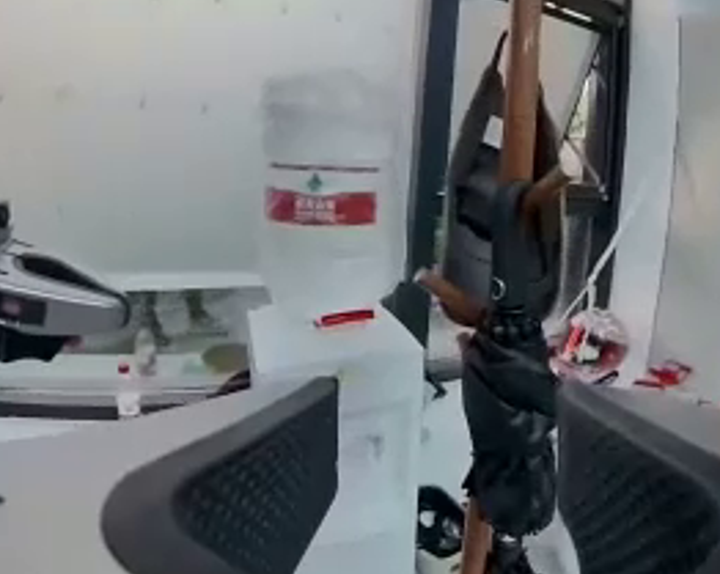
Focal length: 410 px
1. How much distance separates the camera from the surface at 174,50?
approx. 103 centimeters
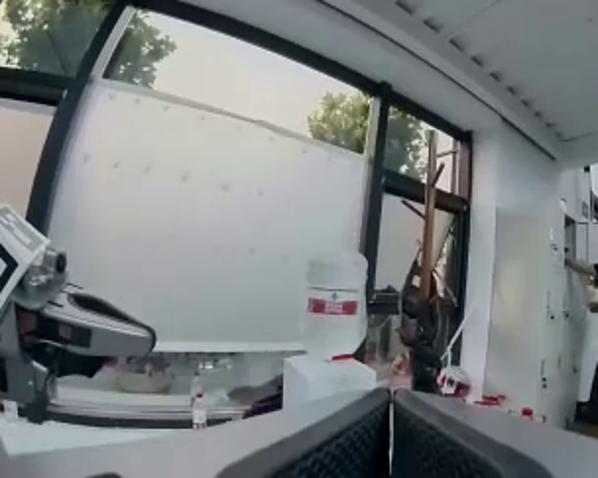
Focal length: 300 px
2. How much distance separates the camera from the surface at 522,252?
approx. 156 centimeters
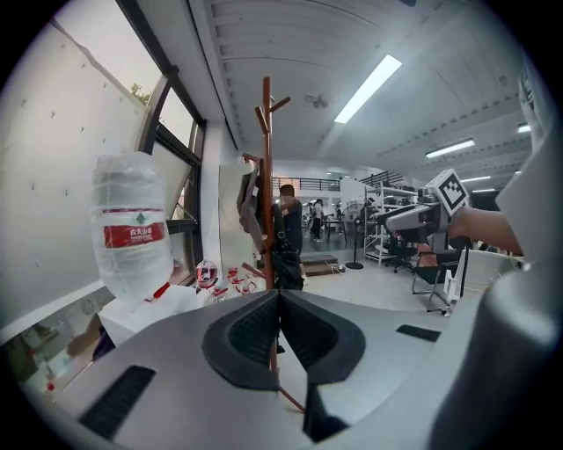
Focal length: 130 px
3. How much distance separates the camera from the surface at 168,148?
approx. 93 centimeters
